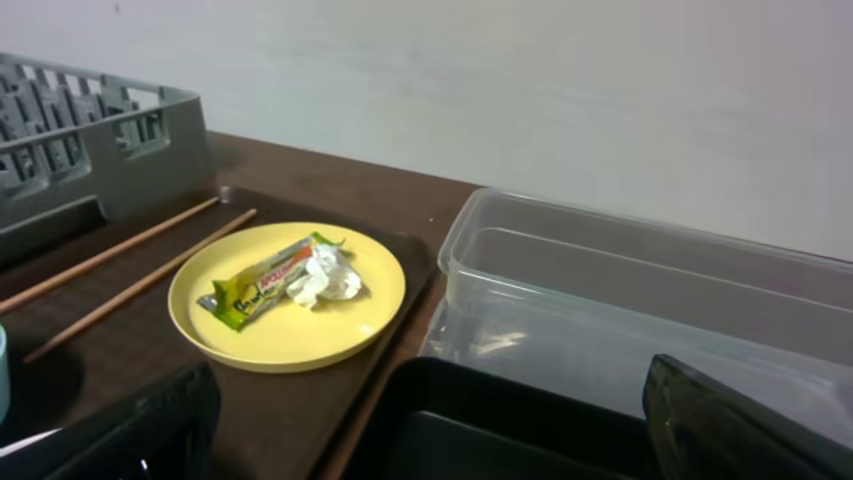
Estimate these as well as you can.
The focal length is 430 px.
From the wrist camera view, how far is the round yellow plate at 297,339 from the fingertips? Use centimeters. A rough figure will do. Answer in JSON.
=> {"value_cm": 26}
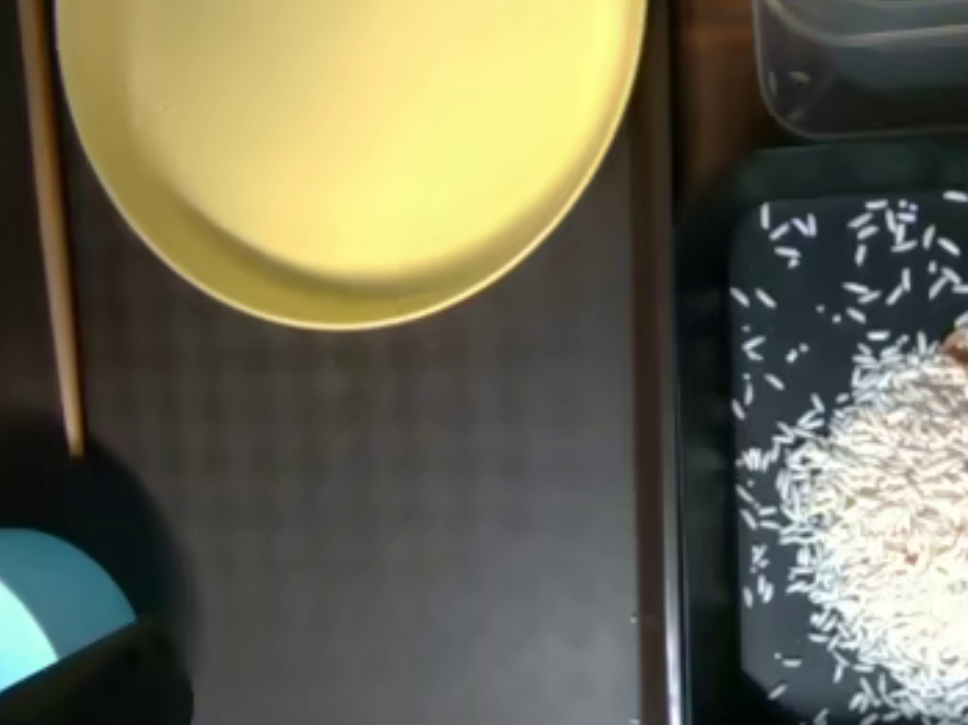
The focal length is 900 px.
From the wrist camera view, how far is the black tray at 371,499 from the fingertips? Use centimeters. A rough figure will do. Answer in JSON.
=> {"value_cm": 21}
